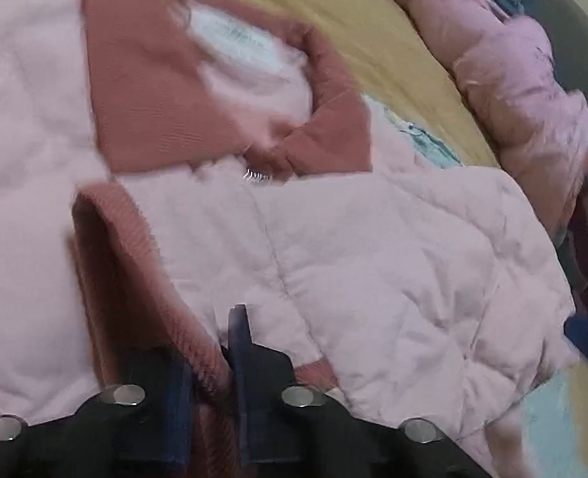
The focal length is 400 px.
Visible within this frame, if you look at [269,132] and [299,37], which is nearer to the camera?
[269,132]

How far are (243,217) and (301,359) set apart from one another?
62 mm

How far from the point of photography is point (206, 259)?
0.149 m

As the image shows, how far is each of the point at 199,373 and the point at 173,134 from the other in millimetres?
123

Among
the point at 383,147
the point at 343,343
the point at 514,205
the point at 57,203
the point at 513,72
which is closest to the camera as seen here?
the point at 57,203

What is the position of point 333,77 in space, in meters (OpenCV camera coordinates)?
(0.035, -0.126, 0.296)

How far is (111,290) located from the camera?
0.119m

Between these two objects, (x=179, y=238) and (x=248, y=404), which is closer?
(x=248, y=404)

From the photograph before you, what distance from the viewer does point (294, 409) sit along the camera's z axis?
3.03 inches

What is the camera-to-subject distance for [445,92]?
760 mm

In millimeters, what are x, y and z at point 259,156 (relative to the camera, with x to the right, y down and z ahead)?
(-19, -46, 217)

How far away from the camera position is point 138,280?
105mm

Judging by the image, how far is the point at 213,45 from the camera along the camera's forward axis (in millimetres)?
240

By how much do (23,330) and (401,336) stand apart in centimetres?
15.4

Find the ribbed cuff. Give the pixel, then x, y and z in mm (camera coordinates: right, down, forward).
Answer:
[148,278], at (-39, 11, 103)

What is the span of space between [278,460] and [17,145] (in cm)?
14.8

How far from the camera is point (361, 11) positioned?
2.219 ft

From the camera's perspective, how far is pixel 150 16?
0.598 feet
